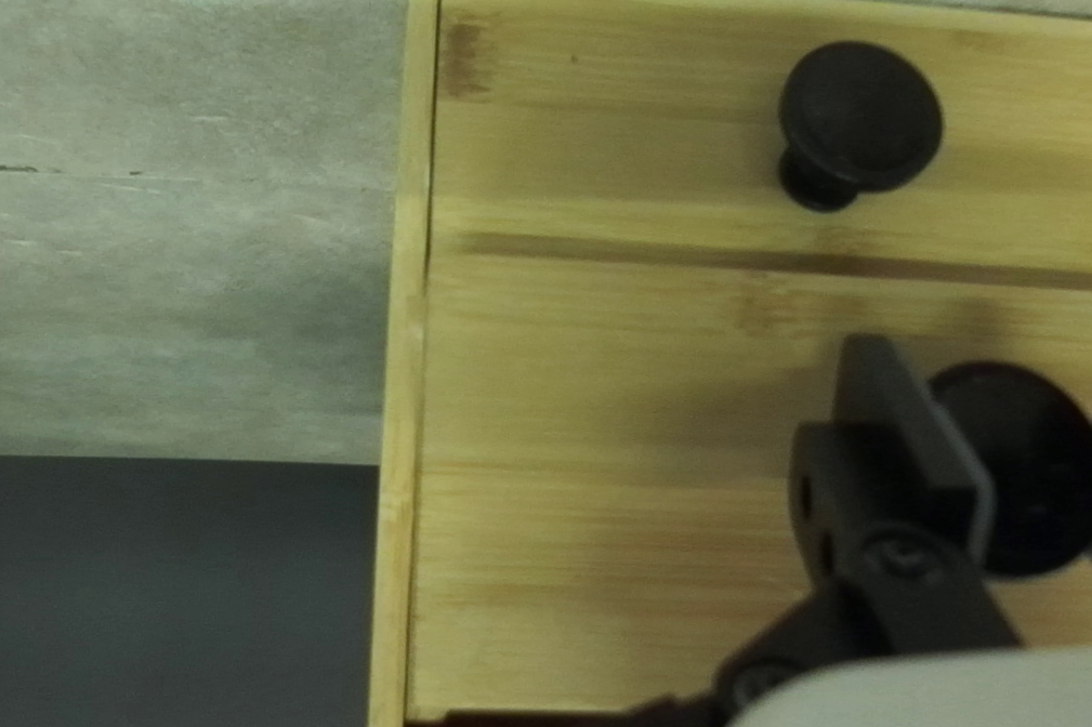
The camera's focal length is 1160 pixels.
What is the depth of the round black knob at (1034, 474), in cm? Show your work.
Actual size ≈ 2.8 cm
Edge pixels: (1000, 362), (1063, 565)
Size in the image = √((1063 - 1000)² + (565 - 362)²) = 213 px
Depth = focal length × actual size / size in the image = 1160 × 2.8 / 213 = 15.2 cm
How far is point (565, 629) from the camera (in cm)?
16.8
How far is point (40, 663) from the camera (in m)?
0.608
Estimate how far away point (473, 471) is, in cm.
17.5
